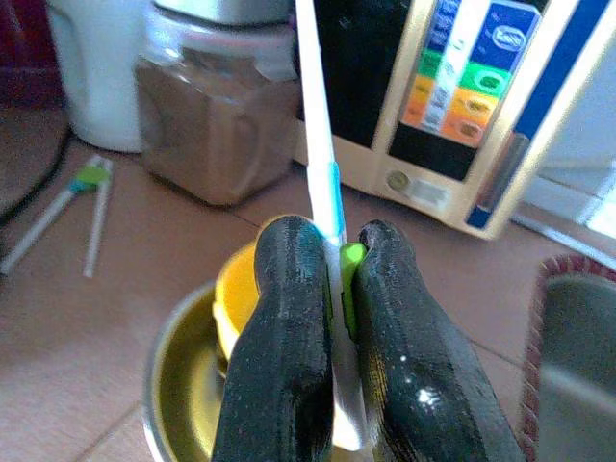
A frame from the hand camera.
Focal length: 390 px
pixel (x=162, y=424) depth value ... 18 centimetres
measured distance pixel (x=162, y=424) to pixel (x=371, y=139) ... 27 centimetres
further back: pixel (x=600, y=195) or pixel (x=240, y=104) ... Pixel (x=600, y=195)
